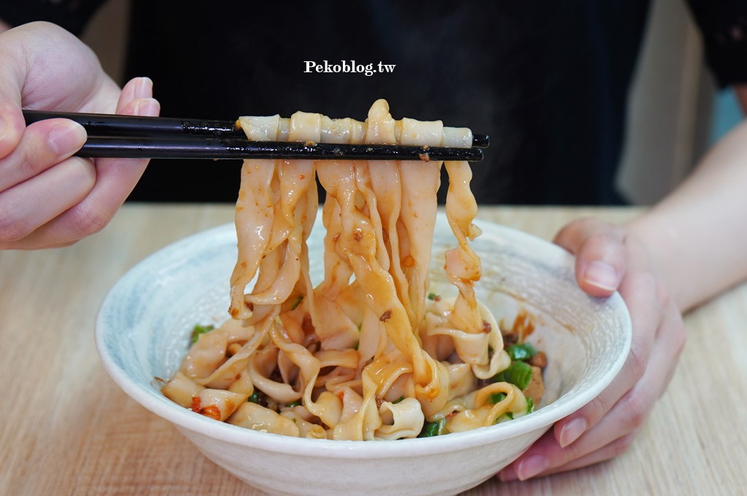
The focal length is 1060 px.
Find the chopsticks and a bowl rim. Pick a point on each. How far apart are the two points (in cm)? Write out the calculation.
Chopsticks: pixel (228, 140), depth ≈ 39.9 cm
Bowl rim: pixel (325, 443), depth ≈ 35.8 cm
Offset in the image plane ≈ 11.4 cm
Depth offset = 39.9 - 35.8 = 4.1 cm
Straight-line distance = sqrt(offset in the image plane^2 + depth offset^2) = sqrt(11.4^2 + 4.1^2) = 12.1 cm
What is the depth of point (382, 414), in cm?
41.9
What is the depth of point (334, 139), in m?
0.41
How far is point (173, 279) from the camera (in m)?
0.48
